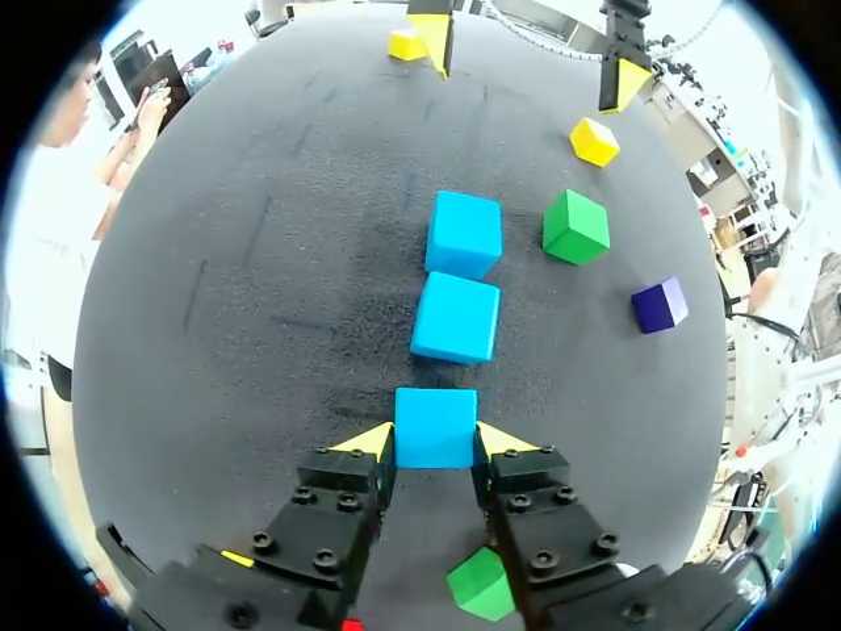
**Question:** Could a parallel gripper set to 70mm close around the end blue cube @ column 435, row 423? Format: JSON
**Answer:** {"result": true}

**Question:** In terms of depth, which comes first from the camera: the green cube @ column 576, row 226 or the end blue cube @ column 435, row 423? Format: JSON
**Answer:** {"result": "end blue cube"}

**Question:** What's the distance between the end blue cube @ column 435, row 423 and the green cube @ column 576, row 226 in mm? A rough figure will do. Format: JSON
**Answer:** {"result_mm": 120}

